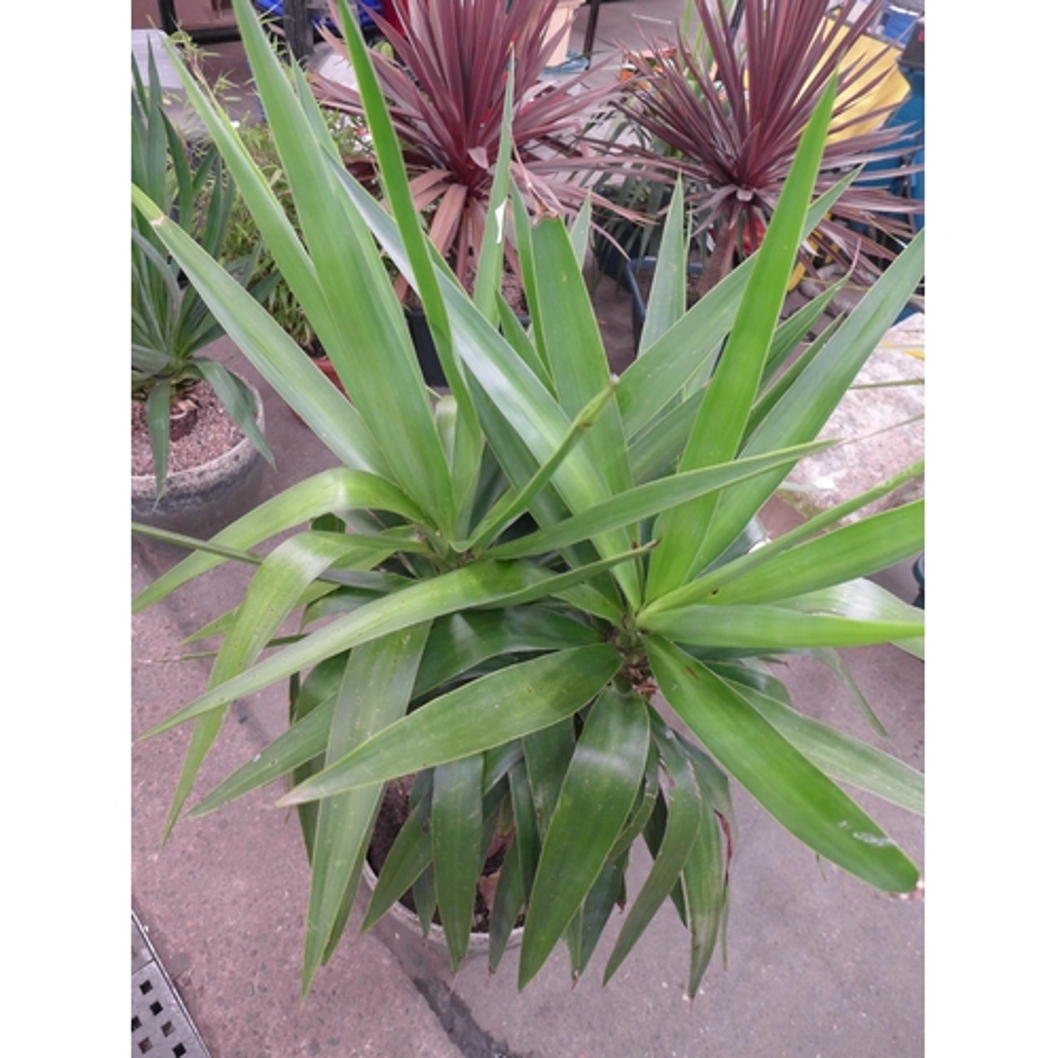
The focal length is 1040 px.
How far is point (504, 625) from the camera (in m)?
1.060
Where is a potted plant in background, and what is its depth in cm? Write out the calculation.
Pixel: (183, 337)
Edges: (153, 58), (199, 527)
Size in the image = √((199 − 153)² + (527 − 58)²) = 471 px
Real size ≈ 75.0 cm
Depth = focal length × real size ÷ size in the image = 1040 × 75.0 ÷ 471 = 165.6 cm
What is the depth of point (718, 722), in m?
0.945
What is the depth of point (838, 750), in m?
1.006
